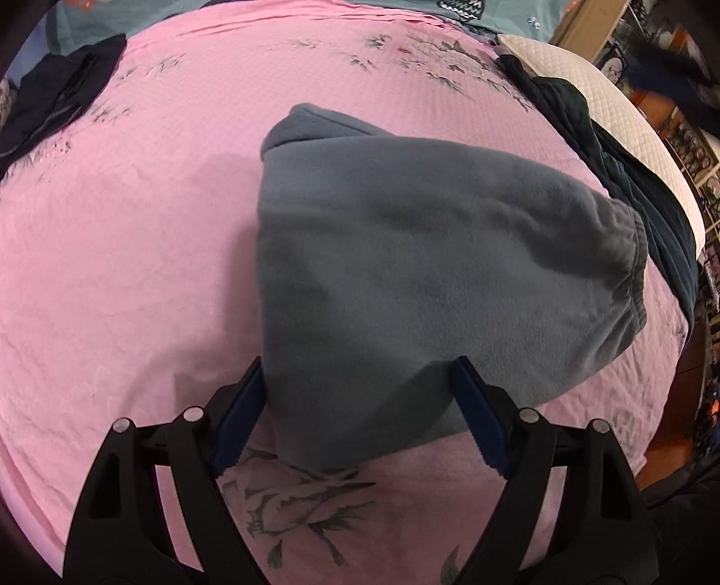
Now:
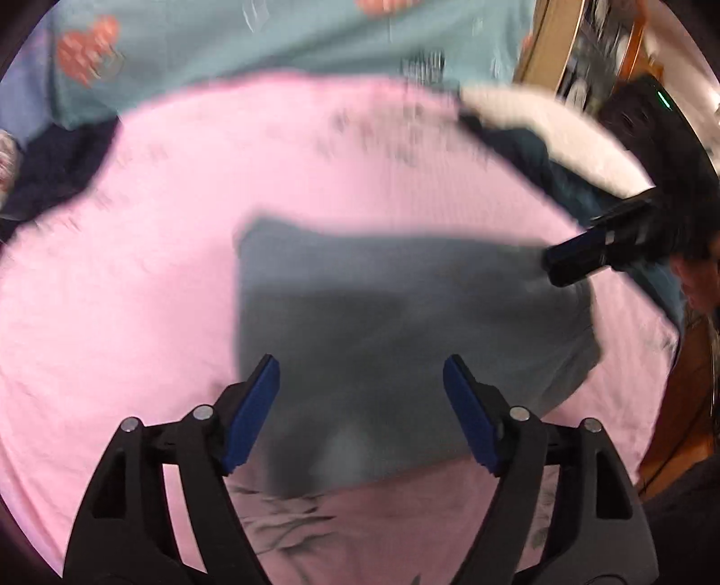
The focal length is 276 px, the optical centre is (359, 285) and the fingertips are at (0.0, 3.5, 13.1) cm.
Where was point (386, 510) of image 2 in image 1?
[433, 473]
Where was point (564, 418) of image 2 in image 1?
[601, 383]
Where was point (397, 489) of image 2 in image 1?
[446, 449]
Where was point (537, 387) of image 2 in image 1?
[594, 339]
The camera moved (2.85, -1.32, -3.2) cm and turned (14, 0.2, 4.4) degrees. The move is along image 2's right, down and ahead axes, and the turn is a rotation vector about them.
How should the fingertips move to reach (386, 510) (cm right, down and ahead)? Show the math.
In image 1: (433, 473)
Lens distortion: too large to triangulate
Depth ≈ 11.5 cm
Right of the camera ≈ 1.5 cm
Down from the camera ≈ 12.5 cm
From the fingertips = (right, down, depth) − fingertips = (1.5, 12.5, 11.5) − (0.0, 3.5, 13.1) = (1.5, 9.0, -1.6) cm
Between the fingers? no
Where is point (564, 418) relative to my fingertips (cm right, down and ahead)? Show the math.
In image 1: (601, 383)
Lens distortion: too large to triangulate
Depth ≈ 15.3 cm
Right of the camera ≈ 16.2 cm
Down from the camera ≈ 10.5 cm
From the fingertips = (right, down, depth) − fingertips = (16.2, 10.5, 15.3) − (0.0, 3.5, 13.1) = (16.2, 7.0, 2.2) cm
Between the fingers? no
